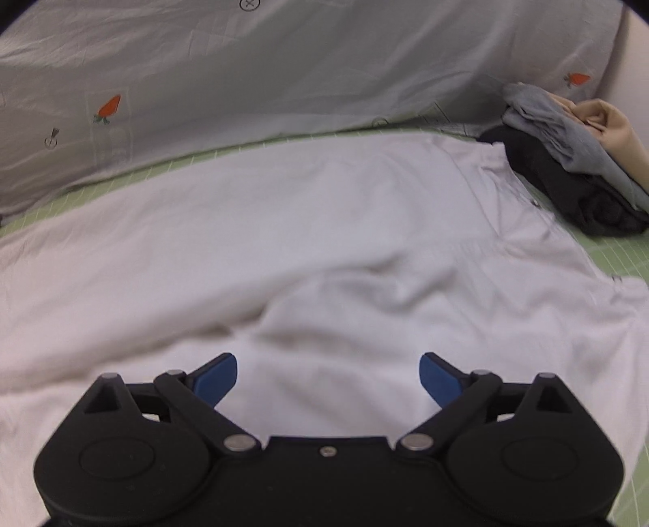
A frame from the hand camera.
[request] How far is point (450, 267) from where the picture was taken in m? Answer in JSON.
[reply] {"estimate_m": 0.217}
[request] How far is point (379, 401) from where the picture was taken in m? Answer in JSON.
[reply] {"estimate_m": 0.172}
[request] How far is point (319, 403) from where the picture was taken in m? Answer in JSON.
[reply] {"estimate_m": 0.172}
